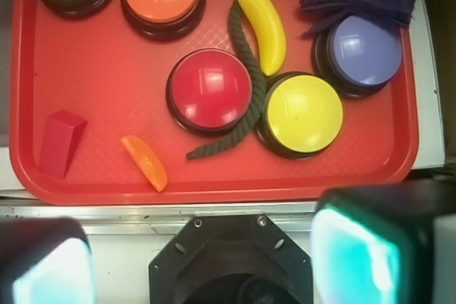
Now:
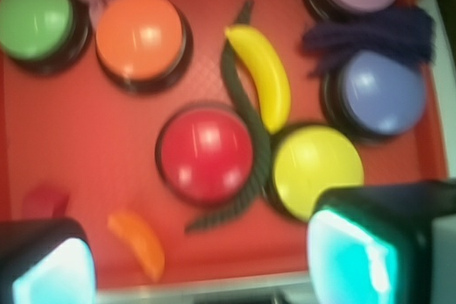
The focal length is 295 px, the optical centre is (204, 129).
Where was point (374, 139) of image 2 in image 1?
[355, 90]
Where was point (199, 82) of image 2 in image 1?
[208, 34]
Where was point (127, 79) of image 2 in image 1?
[146, 24]
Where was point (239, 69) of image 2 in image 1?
[243, 24]
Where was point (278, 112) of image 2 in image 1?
[274, 60]
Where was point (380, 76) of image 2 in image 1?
[364, 37]
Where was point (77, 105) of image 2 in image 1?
[100, 46]
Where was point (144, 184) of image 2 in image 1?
[154, 117]
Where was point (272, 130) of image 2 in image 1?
[267, 74]
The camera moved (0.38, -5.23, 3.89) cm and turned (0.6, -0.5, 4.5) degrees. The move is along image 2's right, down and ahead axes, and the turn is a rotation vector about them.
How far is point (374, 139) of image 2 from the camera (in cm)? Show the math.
In image 1: (355, 90)
Lens distortion: small
Corrected for the turn = (355, 90) rotated by (-0.6, 0.5, -4.5) degrees = (355, 81)
Disparity in y = 81 - 139 = -58 px
Pixels from centre = 81 - 129 = -48 px
Depth = (focal length * move down - pixels from centre * move ahead) / disparity = (295 * (-5.23) - (-48) * 3.89) / (-58) = (-1542.85 - (-186.72)) / (-58) = -1356.13 / (-58) = 23.4 cm
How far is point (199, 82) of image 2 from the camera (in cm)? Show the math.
In image 1: (208, 34)
Lens distortion: small
Corrected for the turn = (208, 34) rotated by (-0.6, 0.5, -4.5) degrees = (203, 37)
Disparity in y = 37 - 82 = -45 px
Pixels from centre = 37 - 129 = -92 px
Depth = (focal length * move down - pixels from centre * move ahead) / disparity = (295 * (-5.23) - (-92) * 3.89) / (-45) = (-1542.85 - (-357.88)) / (-45) = -1184.97 / (-45) = 26.3 cm
